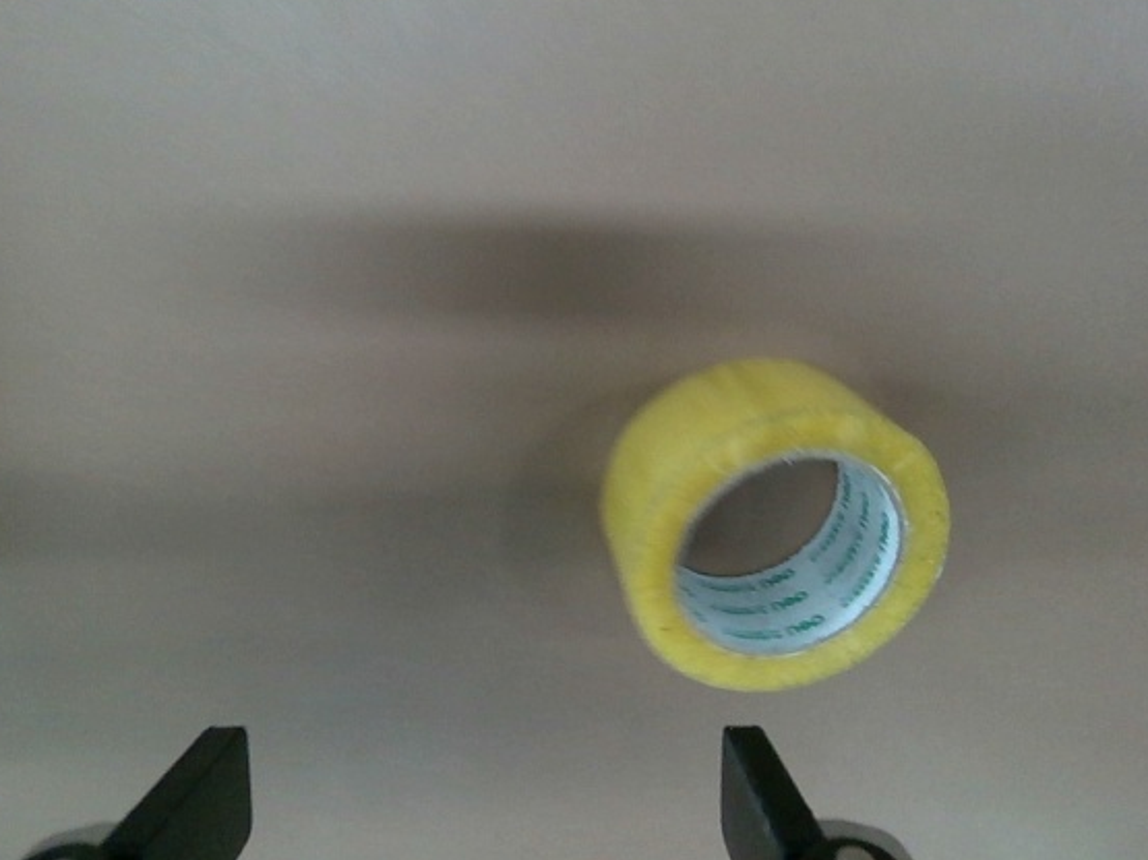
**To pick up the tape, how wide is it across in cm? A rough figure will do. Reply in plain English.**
My estimate is 11 cm.

